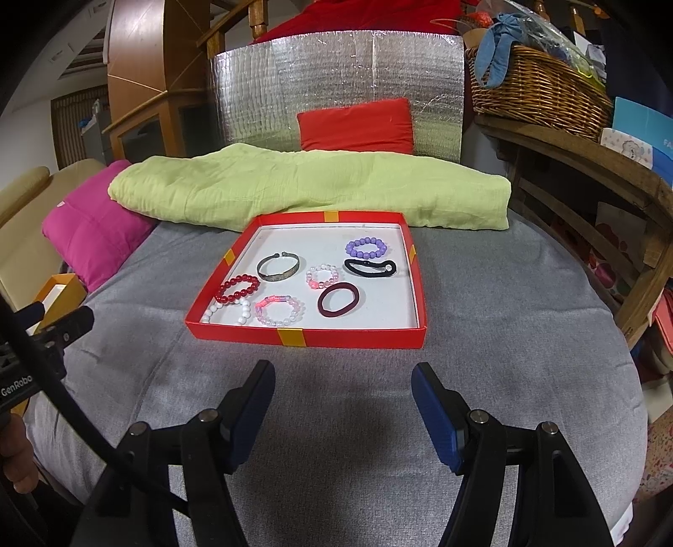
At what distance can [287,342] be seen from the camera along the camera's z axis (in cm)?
25.8

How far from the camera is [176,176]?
0.441 m

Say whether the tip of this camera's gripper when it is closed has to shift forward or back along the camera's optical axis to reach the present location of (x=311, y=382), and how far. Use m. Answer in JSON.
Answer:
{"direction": "forward", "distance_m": 0.100}

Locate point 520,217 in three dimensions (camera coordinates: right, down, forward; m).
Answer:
(0.422, -0.187, 0.484)

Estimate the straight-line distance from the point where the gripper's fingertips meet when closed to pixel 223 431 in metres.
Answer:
0.074

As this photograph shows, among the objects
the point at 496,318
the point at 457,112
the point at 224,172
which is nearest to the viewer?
the point at 496,318

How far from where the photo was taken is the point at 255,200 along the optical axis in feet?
1.408

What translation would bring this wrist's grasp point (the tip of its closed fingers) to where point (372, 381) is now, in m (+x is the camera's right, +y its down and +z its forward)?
(0.028, 0.042, 0.098)

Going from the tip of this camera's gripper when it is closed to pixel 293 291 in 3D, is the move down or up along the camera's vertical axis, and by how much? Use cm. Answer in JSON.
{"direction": "up", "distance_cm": 4.3}

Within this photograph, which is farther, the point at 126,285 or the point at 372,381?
the point at 126,285

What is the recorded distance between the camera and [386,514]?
0.137 metres

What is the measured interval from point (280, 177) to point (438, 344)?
39.5cm

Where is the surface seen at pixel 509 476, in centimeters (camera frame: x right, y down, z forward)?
(13.9, 14.8, 14.0)

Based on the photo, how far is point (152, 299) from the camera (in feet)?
1.109

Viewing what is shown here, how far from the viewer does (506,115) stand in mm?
447

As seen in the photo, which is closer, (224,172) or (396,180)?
(396,180)

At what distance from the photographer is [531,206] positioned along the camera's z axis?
79.5cm

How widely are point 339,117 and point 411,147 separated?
0.277 m

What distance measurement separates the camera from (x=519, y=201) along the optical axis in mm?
845

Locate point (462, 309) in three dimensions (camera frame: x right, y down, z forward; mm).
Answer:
(147, 16, 290)

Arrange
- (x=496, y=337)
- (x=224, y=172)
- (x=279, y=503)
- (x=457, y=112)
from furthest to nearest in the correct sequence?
(x=457, y=112)
(x=224, y=172)
(x=496, y=337)
(x=279, y=503)

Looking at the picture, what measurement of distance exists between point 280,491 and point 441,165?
0.562 metres

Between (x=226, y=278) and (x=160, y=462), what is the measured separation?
329mm

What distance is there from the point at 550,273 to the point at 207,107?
1.281 meters

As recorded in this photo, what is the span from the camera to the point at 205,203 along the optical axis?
16.58 inches

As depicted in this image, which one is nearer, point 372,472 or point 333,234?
point 372,472

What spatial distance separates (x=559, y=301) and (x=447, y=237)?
0.226 meters
